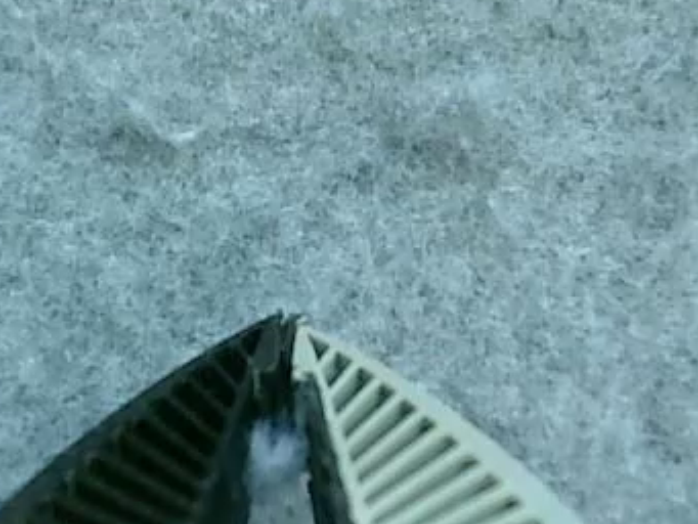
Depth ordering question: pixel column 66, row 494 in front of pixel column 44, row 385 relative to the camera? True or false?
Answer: true
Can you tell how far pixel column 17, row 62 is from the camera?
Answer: 12.9 cm
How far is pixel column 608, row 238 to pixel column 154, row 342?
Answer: 6.5 cm
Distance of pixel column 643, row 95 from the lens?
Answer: 13.1 cm
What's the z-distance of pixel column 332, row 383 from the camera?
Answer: 11.3 cm
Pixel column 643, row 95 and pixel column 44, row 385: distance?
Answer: 9.4 cm
